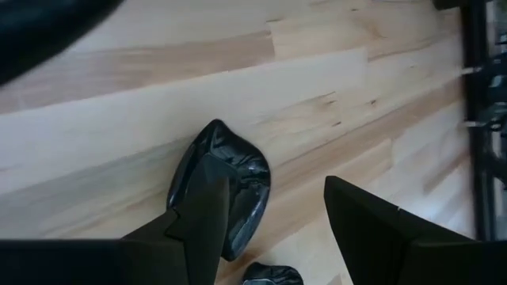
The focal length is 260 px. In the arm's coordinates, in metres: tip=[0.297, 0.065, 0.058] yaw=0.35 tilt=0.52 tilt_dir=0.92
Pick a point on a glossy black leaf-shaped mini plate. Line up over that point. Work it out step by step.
Glossy black leaf-shaped mini plate: pixel (220, 155)
Where the gripper would land: (212, 161)
Gap right in the picture ≈ 0.007 m
Gap up in the picture ≈ 0.004 m
Picture right, in the arm's axes = (cos(yaw), sin(yaw)) = (cos(0.35), sin(0.35)) = (0.939, 0.343)
Picture up, in the arm's axes = (-sin(yaw), cos(yaw)) = (-0.343, 0.939)
Move = gap right × picture right + gap up × picture up = 0.007 × (0.939, 0.343) + 0.004 × (-0.343, 0.939) = (0.005, 0.006) m
Goal = tip + move = (0.297, 0.065) + (0.005, 0.006) = (0.302, 0.071) m
Length of the move = √(0.005² + 0.006²) = 0.008 m
Lined up before moving (within 0.02 m)? 0.008 < 0.02, so yes
